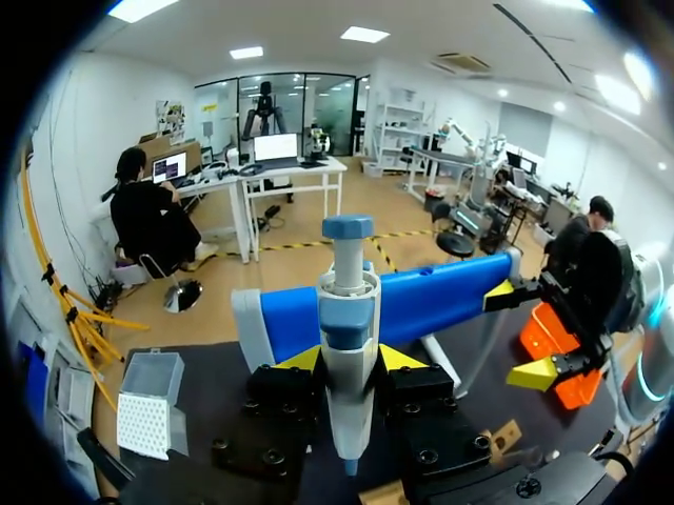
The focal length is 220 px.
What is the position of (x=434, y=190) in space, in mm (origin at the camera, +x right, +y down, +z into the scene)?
(1138, -957, 2686)

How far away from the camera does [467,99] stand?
3.669 metres

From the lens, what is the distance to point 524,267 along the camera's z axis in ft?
6.589

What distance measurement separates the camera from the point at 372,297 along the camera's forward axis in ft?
0.262

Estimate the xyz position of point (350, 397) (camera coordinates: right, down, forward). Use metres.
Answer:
(0.001, 0.062, 0.090)

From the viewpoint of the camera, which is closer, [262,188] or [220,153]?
[262,188]

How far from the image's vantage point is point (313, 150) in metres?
1.690

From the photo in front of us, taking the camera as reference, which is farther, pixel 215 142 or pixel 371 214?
pixel 215 142

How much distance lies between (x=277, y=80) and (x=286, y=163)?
4.219 metres

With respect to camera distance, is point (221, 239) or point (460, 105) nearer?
point (221, 239)

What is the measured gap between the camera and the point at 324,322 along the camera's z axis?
0.246 feet

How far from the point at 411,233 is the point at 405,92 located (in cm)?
333.5

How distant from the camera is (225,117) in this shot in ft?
12.468

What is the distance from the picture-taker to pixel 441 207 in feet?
5.119

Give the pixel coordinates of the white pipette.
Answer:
[348,347]

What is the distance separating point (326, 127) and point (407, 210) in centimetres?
360.2

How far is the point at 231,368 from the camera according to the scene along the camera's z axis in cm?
34.1

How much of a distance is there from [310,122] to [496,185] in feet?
14.768
